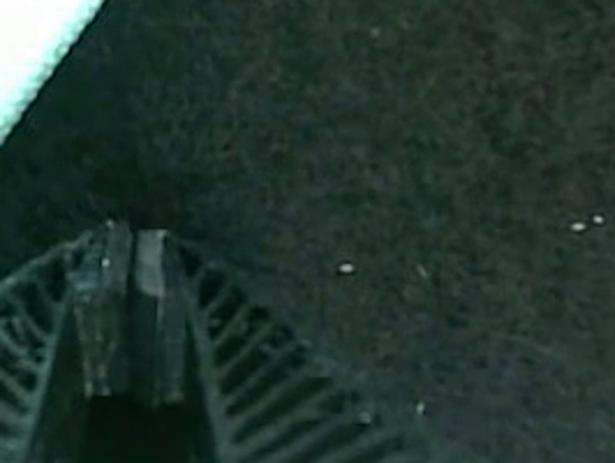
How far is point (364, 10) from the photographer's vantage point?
0.449 ft

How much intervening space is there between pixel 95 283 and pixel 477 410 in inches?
2.32

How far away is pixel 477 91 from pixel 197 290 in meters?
0.05

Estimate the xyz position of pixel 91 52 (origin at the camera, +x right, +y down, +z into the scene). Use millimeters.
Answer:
(-29, -24, 137)

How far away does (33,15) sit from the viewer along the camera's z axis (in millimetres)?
110

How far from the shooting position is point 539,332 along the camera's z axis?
0.15 m

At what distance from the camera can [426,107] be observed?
0.461 ft

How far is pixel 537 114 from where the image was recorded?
141mm

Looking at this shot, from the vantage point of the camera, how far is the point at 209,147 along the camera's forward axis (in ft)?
0.46

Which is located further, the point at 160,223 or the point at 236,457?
the point at 160,223

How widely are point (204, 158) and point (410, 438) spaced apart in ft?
0.18

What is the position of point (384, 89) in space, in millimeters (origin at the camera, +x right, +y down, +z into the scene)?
(10, -19, 140)

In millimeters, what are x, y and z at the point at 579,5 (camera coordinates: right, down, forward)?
(35, -29, 138)

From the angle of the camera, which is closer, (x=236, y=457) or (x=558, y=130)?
(x=236, y=457)

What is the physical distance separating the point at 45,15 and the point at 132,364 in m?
0.04

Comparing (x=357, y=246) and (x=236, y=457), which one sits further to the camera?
(x=357, y=246)

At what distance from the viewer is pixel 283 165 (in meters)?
0.14

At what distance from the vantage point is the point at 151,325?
0.402ft

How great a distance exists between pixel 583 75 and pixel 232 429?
7.0 centimetres

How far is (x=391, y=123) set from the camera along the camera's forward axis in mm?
141
